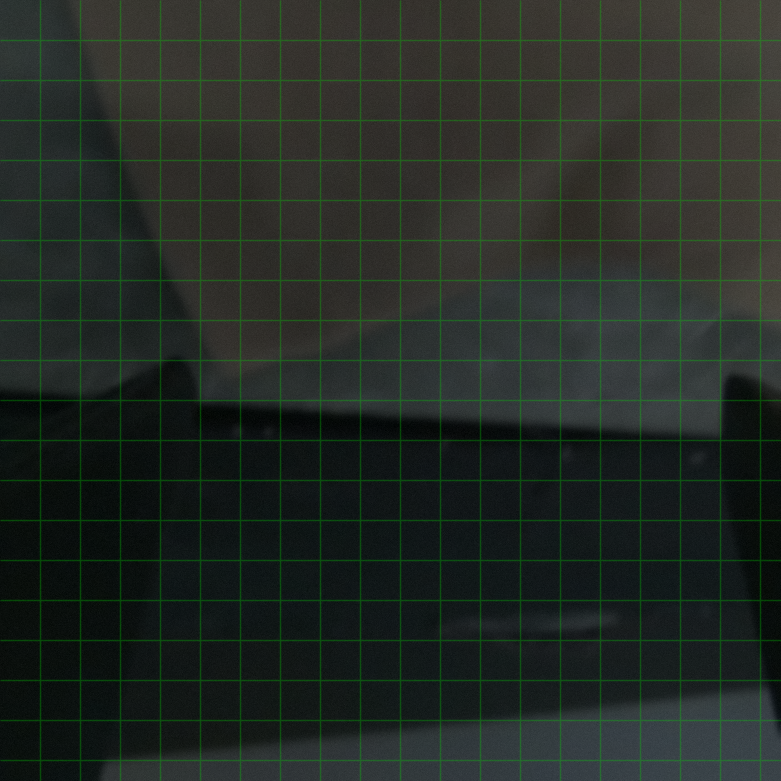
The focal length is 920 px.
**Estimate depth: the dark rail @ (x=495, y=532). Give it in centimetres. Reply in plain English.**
Measured from the camera, the dark rail @ (x=495, y=532) is 23.3 centimeters away.

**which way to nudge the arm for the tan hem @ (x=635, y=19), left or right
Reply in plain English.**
Relative to my fingers, the tan hem @ (x=635, y=19) is on my right.

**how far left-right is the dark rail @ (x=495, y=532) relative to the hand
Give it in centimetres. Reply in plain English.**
Laterally, the dark rail @ (x=495, y=532) lies away from the gripper tips by 0.7 centimeters right.

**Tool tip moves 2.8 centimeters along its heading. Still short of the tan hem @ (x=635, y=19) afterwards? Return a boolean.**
true

